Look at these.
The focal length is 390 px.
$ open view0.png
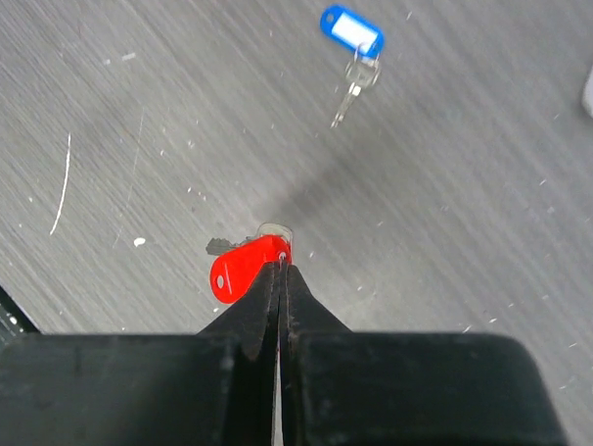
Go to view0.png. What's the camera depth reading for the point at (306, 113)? 280 mm
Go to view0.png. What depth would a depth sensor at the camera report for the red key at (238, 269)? 163 mm
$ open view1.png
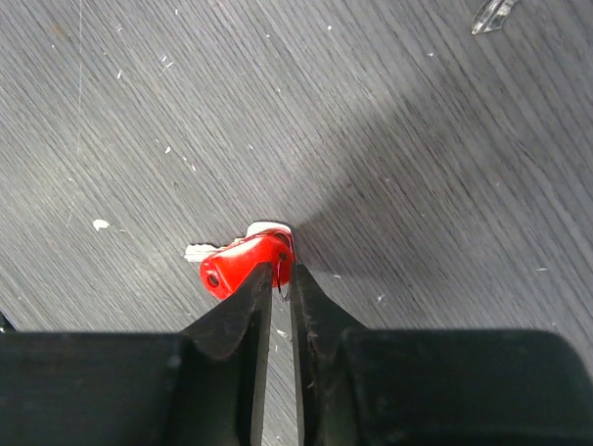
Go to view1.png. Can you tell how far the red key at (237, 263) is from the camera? 155 mm
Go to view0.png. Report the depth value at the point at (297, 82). 278 mm
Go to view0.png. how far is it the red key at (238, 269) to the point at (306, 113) 157 mm
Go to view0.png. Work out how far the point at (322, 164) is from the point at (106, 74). 174 mm
